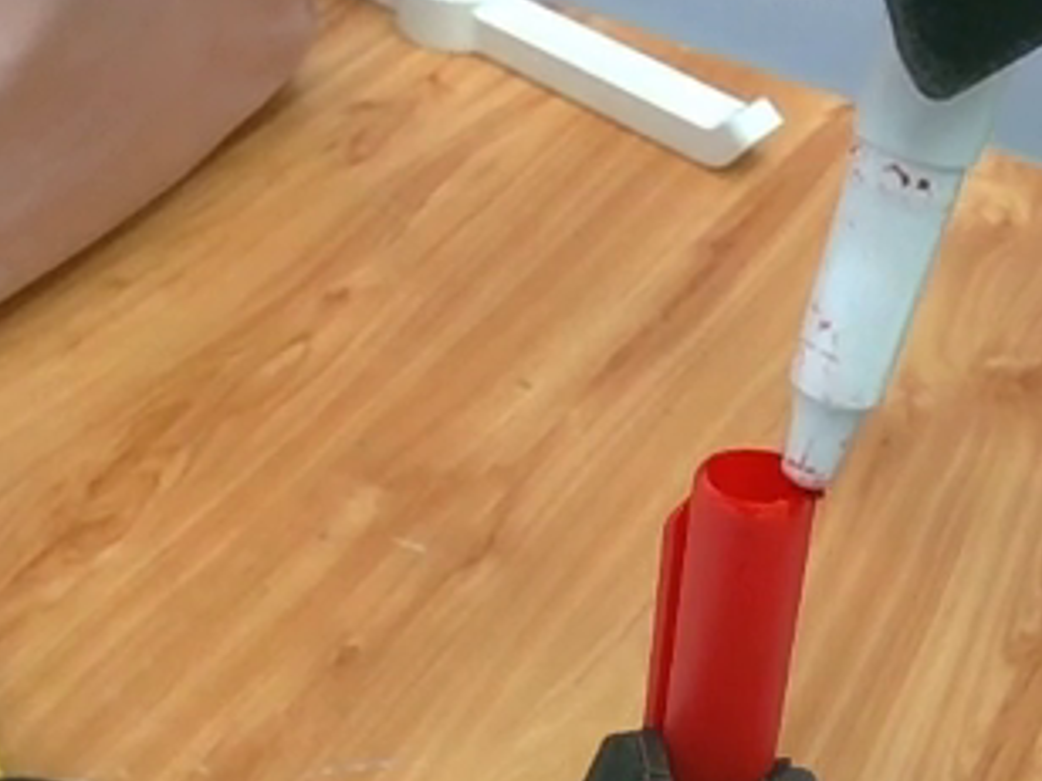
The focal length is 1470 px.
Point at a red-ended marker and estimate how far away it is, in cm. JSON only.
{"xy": [732, 569], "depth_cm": 12.7}
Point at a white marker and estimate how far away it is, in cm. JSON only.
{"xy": [921, 136], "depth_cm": 10.3}
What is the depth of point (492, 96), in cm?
67.8
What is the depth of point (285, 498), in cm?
49.4
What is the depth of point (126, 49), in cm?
49.1
